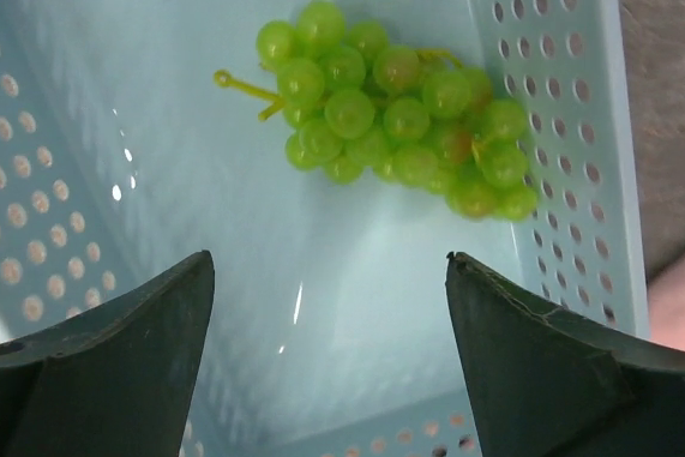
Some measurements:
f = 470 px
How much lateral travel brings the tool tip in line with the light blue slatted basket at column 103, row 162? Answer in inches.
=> left 4.1 in
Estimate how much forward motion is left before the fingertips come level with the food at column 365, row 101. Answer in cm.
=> approximately 5.9 cm
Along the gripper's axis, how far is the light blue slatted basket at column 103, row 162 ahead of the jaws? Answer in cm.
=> approximately 6.9 cm
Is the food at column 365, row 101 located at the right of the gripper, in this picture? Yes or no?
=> yes
